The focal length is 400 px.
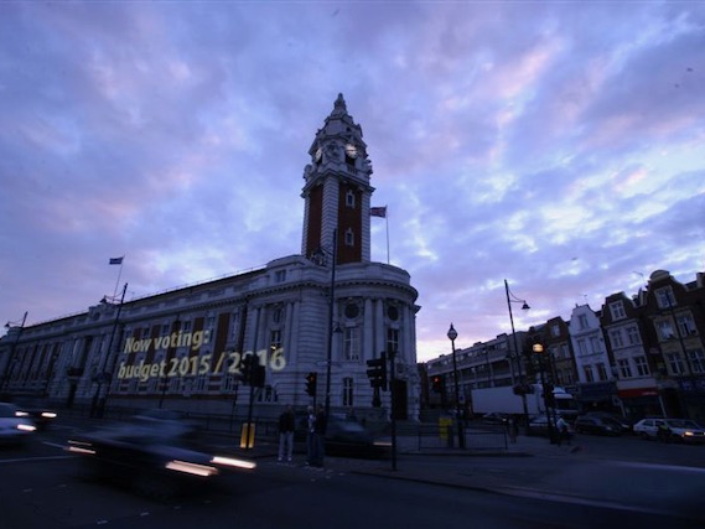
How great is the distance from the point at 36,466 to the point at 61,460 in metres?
1.39

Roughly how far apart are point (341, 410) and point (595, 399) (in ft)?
111

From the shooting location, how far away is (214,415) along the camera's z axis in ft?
123

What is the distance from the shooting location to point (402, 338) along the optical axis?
37898 millimetres

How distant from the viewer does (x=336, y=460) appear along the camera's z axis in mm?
16011

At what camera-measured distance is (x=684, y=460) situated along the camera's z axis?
1712cm

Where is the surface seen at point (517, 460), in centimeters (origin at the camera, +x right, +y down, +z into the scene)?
(706, 840, 1714)

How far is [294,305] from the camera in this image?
37.8 meters

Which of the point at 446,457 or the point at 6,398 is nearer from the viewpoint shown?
the point at 446,457

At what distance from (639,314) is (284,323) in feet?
125

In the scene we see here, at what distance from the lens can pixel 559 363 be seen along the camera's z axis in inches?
2187

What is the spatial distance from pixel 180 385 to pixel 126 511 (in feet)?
136

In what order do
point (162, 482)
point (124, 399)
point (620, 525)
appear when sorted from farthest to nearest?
point (124, 399) > point (162, 482) > point (620, 525)

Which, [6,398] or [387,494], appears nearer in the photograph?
[387,494]

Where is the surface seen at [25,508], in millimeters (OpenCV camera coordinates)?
(-5693, 4247, 6911)

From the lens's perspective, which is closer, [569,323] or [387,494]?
[387,494]

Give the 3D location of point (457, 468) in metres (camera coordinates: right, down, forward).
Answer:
(3.65, 7.10, 13.88)

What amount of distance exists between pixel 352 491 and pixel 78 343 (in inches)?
2614

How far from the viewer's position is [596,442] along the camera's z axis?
2705 centimetres

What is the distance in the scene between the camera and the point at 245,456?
49.4 feet

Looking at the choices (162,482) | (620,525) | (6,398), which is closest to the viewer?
(620,525)

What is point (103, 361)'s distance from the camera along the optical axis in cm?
5479

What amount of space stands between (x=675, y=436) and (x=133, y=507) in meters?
32.5
